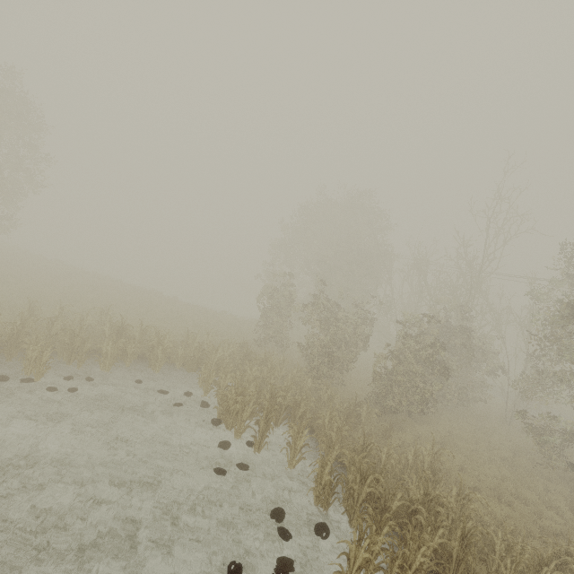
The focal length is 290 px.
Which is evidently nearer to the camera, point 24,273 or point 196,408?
point 196,408

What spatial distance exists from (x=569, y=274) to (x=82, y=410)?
20.5 meters

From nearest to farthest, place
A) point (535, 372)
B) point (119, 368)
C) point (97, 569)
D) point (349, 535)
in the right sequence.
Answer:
point (97, 569) < point (349, 535) < point (119, 368) < point (535, 372)

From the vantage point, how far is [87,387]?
11.0m

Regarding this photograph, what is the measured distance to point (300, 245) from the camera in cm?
3083

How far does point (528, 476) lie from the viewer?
12016mm

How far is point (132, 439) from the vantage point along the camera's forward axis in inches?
358

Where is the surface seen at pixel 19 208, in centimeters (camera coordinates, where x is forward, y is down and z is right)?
(2425, -663, -2262)

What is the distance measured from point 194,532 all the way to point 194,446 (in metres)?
2.98

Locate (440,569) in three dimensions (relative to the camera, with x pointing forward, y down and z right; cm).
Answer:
(679, 667, 364)

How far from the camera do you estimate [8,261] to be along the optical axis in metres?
23.9

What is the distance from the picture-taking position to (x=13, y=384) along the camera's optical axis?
995cm

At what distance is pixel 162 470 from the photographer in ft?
27.2

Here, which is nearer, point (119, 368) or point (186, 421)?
point (186, 421)

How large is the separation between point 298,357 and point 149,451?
12814mm

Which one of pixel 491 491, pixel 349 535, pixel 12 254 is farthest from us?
pixel 12 254

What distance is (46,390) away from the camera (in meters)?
10.1

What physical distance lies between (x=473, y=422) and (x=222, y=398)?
1597cm

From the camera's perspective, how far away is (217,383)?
13984 millimetres

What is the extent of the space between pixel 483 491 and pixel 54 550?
13.3 m

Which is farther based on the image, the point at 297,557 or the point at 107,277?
the point at 107,277

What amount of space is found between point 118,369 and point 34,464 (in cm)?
573

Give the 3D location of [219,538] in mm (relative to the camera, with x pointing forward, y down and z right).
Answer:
(6840, 5996, -1614)
